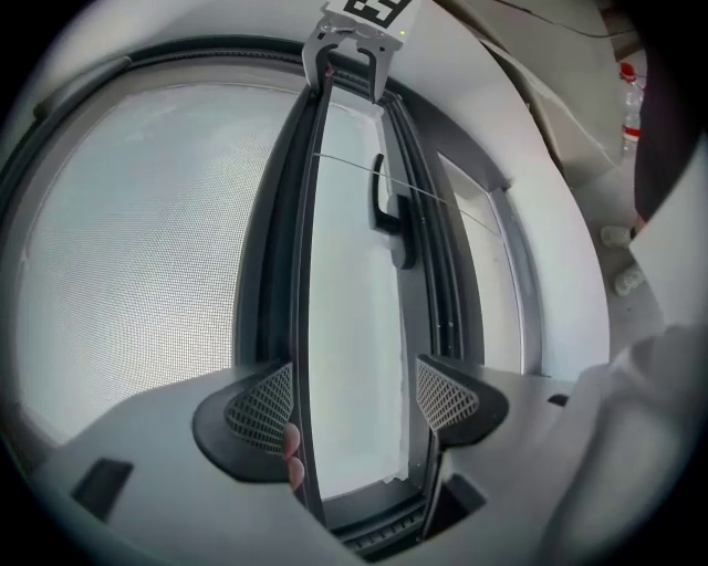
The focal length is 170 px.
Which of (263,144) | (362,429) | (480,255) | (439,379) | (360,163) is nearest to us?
(439,379)

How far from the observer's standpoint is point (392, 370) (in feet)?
0.640

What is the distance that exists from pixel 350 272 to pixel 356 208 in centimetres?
10.0

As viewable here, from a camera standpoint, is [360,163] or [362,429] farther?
[360,163]

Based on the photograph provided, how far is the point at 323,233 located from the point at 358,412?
0.220 metres

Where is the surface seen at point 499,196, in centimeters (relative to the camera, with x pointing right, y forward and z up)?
(68.3, 59.0, 40.2)

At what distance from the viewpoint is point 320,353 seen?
166 mm

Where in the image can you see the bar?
(302, 276)

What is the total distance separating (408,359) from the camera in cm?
20.2

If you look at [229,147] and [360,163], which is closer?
[229,147]

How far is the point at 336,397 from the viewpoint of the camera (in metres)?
0.161

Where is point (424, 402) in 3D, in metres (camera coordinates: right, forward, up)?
(0.041, 0.081, -0.072)

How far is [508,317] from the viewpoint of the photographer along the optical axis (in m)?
0.494

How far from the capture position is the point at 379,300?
21.1cm

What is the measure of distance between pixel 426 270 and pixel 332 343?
0.471 feet

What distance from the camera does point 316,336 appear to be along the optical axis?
0.552ft

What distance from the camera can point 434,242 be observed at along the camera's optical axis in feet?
0.662

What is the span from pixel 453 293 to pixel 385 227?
11.9 centimetres
